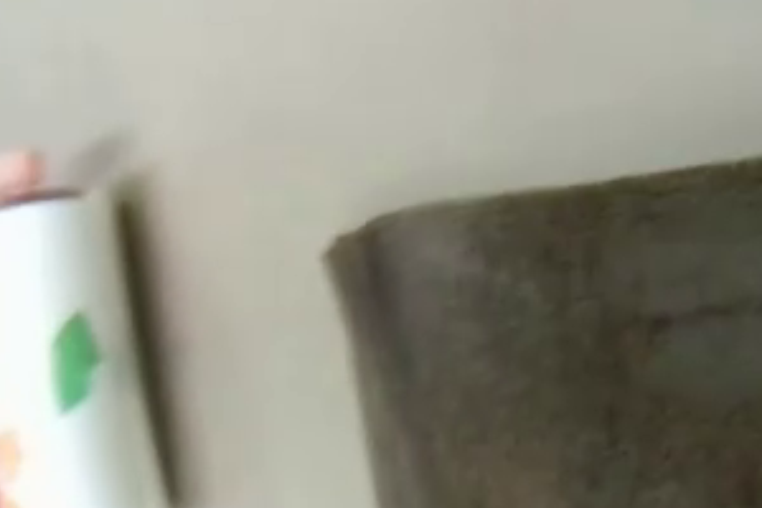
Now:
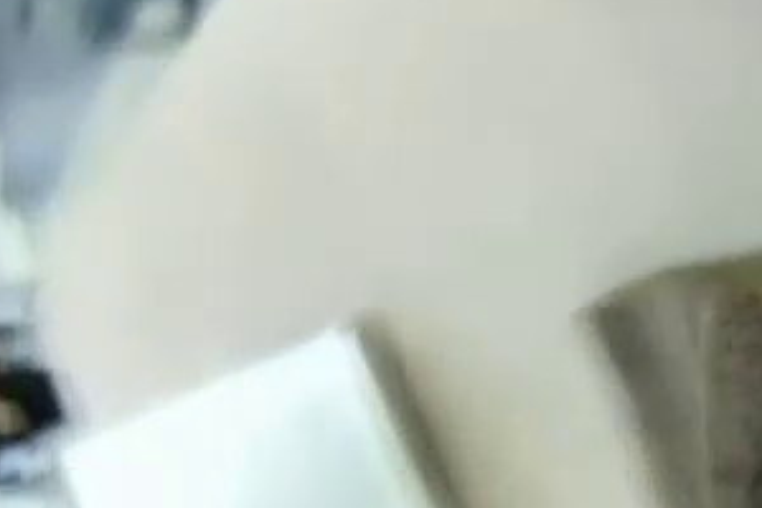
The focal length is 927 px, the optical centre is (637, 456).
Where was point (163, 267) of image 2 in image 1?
out of view
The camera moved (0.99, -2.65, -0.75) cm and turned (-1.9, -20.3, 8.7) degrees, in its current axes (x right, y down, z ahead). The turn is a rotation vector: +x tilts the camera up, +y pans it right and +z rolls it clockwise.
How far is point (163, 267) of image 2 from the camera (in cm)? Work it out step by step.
Same point in image 1: out of view, so can't triangulate
Estimated depth ≈ 40.6 cm
